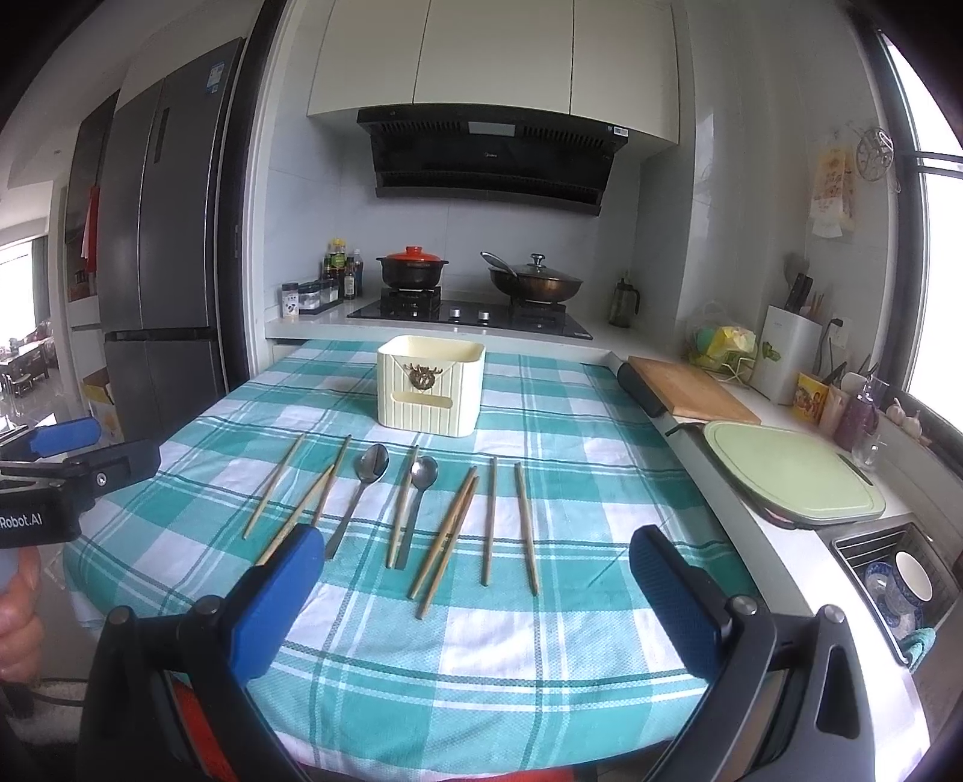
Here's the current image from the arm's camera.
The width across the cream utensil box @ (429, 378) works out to 16.3 cm.
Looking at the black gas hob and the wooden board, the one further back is the black gas hob.
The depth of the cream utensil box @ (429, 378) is 54.9 cm.
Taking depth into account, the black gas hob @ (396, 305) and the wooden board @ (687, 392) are 93.0 cm apart.
